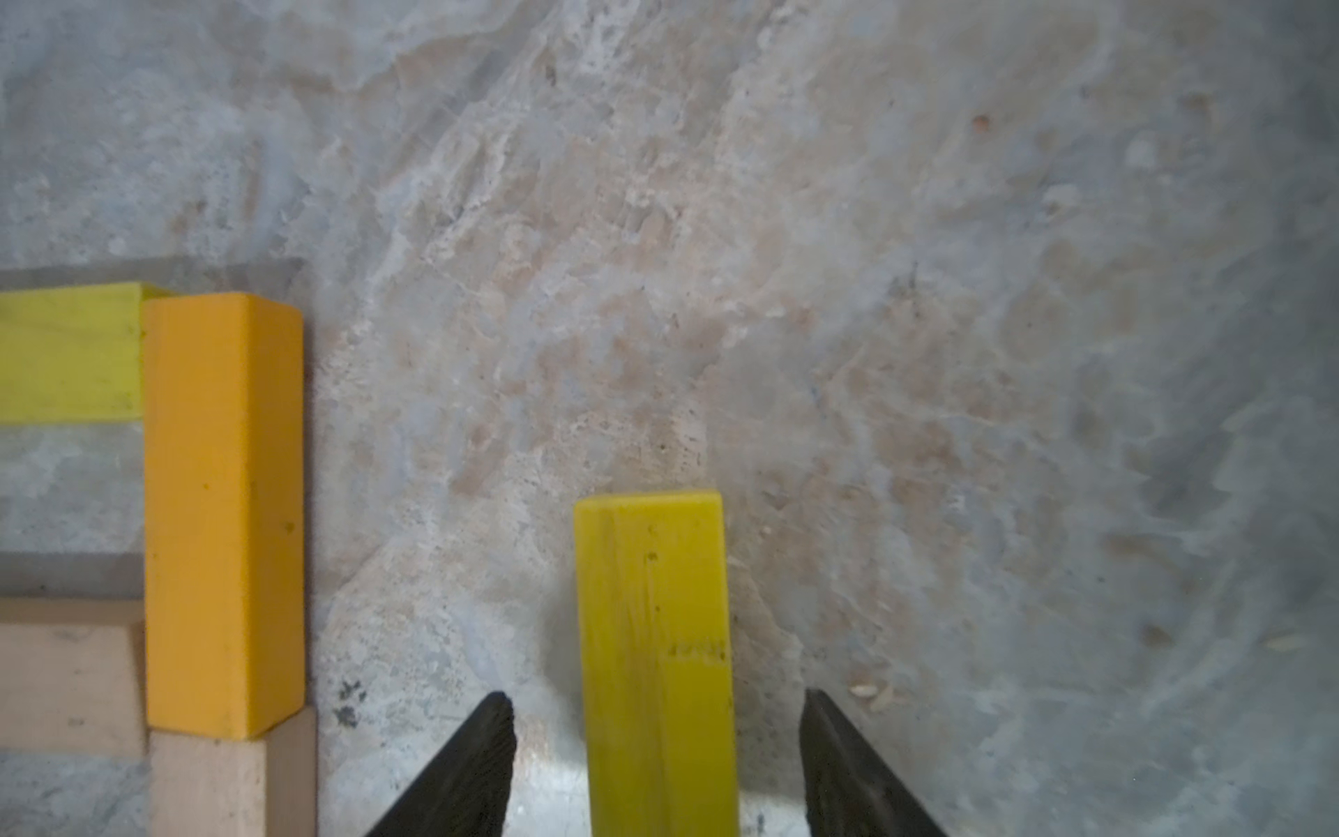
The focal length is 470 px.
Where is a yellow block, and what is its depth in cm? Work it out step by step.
Pixel: (653, 602)
Endpoints: (583, 670), (730, 662)
Size in the image = √((730 − 583)² + (670 − 662)²) = 147 px
True size ≈ 2.9 cm
Depth = focal length × true size ÷ size in the image = 470 × 2.9 ÷ 147 = 9.3 cm
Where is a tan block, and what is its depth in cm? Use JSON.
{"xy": [225, 789], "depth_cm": 10.8}
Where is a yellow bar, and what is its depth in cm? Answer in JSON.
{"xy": [91, 309], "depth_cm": 11.1}
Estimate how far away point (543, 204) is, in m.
0.112
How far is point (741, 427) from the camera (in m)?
0.105
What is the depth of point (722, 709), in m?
0.088
